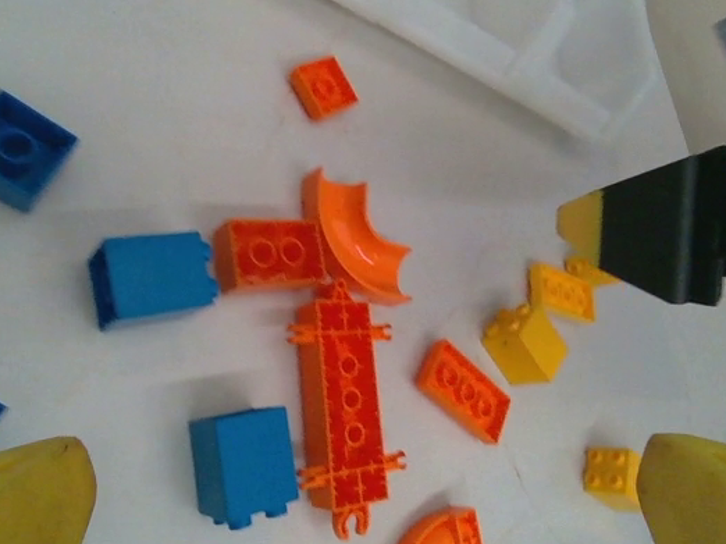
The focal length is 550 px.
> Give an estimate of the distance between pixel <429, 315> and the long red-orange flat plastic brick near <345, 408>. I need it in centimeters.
9.8
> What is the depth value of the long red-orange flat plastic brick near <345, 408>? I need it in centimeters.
25.7
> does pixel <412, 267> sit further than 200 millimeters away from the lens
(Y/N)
Y
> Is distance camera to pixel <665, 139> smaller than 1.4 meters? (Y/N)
Y
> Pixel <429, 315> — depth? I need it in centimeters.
33.4
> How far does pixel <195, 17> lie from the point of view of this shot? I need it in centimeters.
28.5
